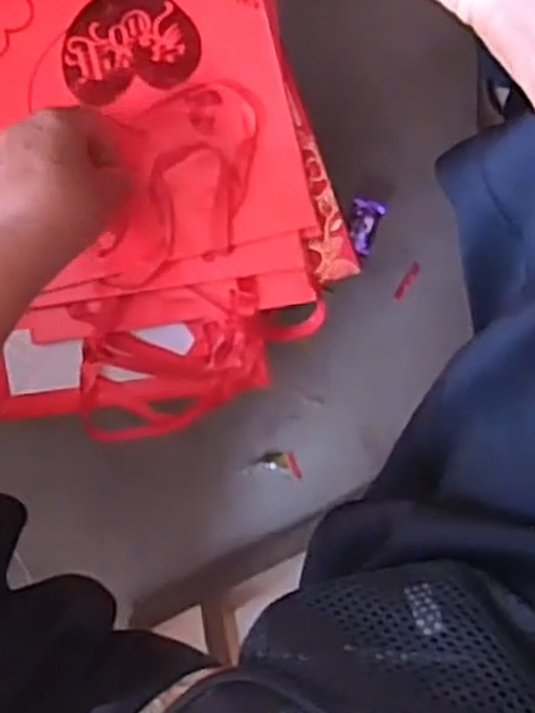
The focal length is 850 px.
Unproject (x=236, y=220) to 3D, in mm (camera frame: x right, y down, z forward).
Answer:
(-19, -85, 531)

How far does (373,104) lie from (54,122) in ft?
1.138

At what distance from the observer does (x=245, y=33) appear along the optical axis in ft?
1.724

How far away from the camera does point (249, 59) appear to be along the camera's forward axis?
52.6 cm

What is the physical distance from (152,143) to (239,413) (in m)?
0.305

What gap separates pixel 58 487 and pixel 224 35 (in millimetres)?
441

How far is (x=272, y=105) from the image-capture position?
1.727 ft

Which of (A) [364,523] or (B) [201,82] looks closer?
(A) [364,523]

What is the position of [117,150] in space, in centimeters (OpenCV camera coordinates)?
(-9.4, -13.0, 53.7)

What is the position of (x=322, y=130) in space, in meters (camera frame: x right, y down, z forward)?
(0.047, -0.195, 0.727)

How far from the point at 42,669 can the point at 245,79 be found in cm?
35.3

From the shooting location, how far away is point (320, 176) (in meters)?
0.548

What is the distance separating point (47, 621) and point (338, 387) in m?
0.383

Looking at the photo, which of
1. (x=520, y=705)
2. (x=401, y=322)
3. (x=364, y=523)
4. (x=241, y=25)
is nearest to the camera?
(x=520, y=705)

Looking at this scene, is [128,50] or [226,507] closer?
[128,50]

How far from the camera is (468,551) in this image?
1.106 feet

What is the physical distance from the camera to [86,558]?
0.784 metres

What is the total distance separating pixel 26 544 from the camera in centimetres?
79.3

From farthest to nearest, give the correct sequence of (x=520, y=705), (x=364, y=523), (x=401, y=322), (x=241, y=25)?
1. (x=401, y=322)
2. (x=241, y=25)
3. (x=364, y=523)
4. (x=520, y=705)

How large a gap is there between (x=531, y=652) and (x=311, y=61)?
1.775 feet

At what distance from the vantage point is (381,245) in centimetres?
75.1

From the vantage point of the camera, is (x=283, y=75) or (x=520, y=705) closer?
(x=520, y=705)

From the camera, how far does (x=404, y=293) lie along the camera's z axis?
29.67 inches
